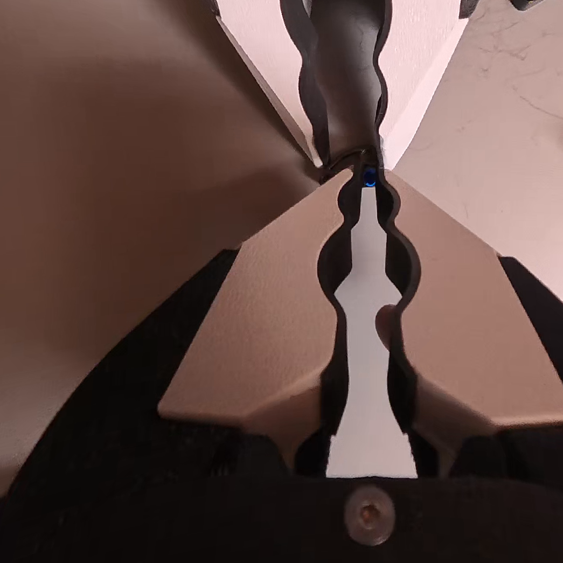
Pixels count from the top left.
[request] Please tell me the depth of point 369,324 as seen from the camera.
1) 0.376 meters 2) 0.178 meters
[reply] 2) 0.178 meters
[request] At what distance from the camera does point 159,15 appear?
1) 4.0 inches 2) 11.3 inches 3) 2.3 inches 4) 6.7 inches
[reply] 4) 6.7 inches
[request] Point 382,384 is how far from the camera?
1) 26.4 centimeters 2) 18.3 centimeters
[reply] 2) 18.3 centimeters
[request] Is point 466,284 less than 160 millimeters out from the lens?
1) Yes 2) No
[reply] 1) Yes
